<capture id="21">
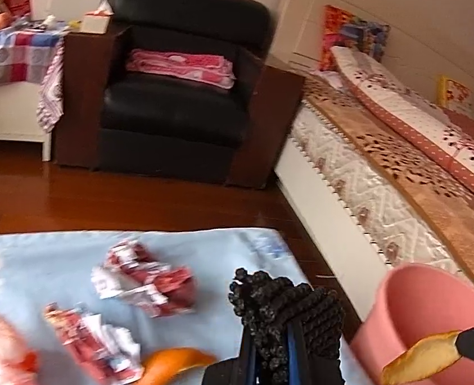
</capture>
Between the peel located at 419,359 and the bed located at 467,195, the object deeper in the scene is the bed.
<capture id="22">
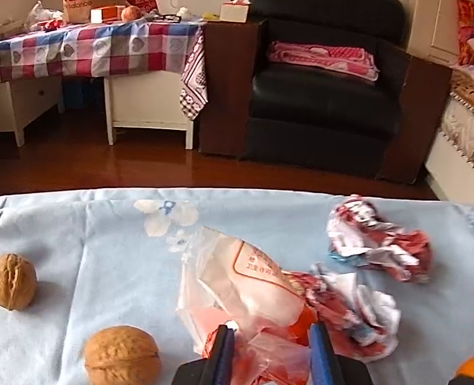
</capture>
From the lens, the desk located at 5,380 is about 14.4 centimetres away.
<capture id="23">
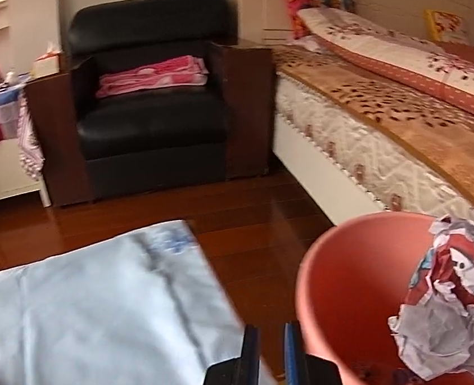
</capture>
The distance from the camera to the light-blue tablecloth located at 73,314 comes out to 25.9 centimetres.
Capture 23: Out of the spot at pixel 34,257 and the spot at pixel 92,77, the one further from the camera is the spot at pixel 92,77.
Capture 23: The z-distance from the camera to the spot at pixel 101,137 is 117.6 centimetres.
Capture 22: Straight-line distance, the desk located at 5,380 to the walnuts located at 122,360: 8.6 centimetres.
